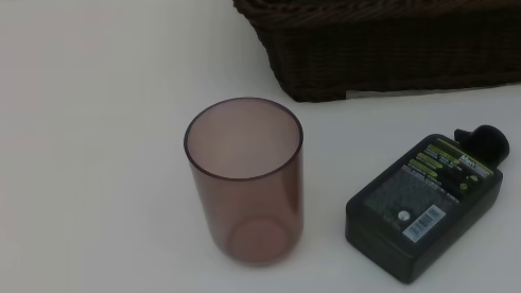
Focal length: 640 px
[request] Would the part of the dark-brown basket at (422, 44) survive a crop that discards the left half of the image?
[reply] yes
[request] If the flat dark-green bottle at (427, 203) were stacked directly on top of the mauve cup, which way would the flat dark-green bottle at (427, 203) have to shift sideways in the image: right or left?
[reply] left
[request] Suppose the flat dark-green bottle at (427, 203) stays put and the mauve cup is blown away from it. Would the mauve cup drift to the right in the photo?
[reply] no
